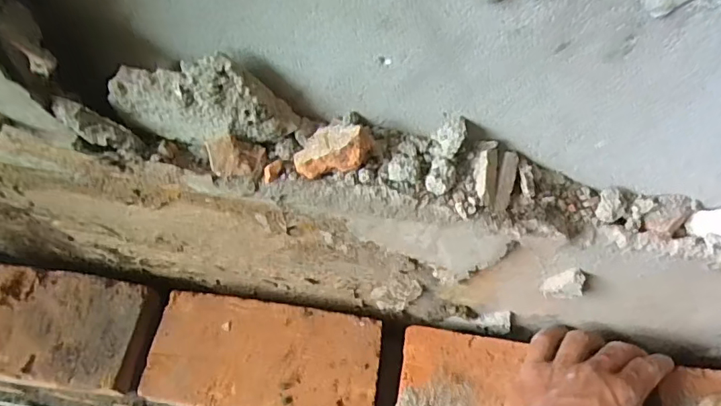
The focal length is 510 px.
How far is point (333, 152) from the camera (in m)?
0.277
